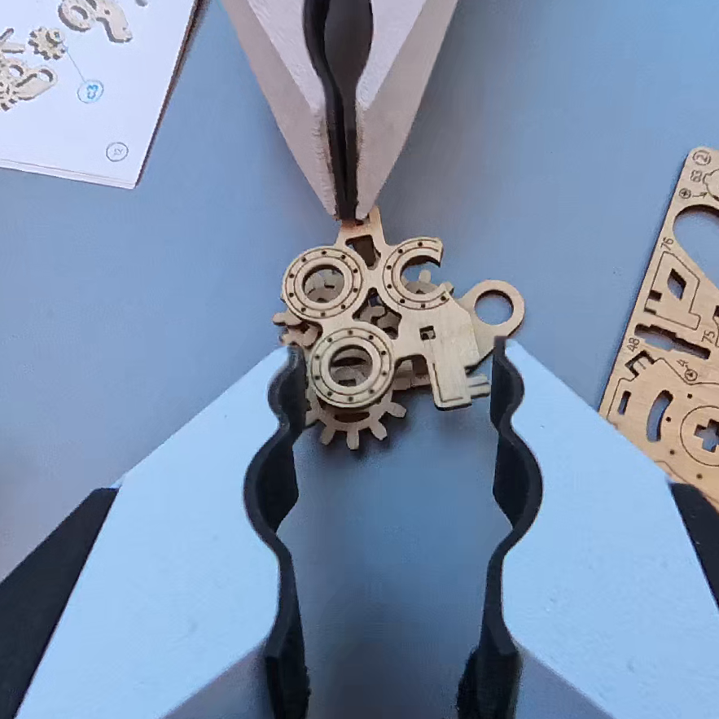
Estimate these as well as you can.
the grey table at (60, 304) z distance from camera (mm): 188
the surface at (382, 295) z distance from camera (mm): 154
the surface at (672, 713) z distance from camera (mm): 60
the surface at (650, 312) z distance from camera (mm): 168
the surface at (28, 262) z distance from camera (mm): 193
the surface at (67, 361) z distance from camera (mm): 182
